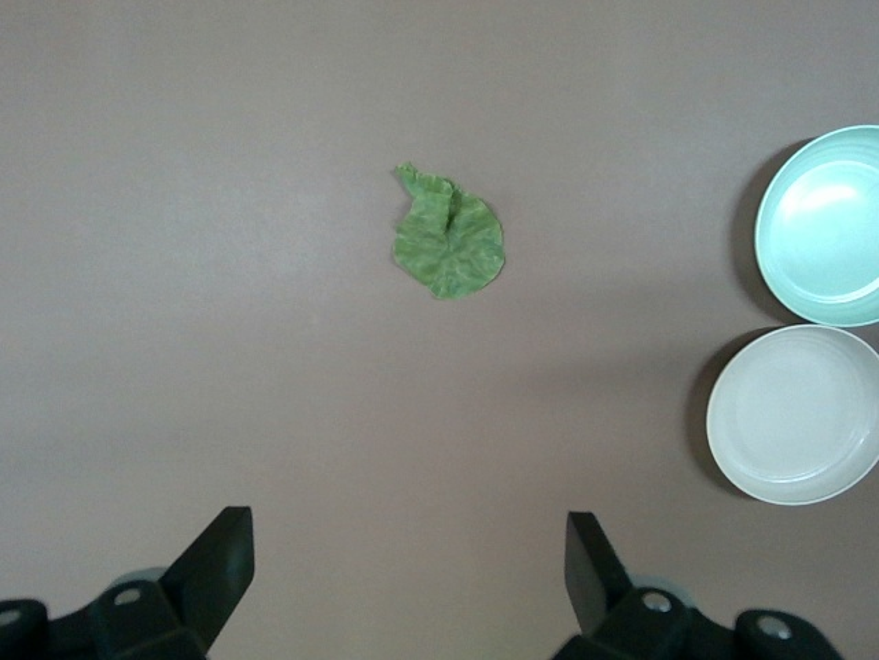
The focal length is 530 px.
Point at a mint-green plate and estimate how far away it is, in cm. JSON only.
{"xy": [824, 224], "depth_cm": 54.3}
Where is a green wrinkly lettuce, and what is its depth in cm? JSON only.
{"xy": [448, 237], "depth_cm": 54.9}
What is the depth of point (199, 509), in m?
0.605
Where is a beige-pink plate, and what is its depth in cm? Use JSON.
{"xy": [797, 413], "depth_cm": 57.3}
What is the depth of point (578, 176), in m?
0.547
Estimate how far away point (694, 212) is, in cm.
55.1
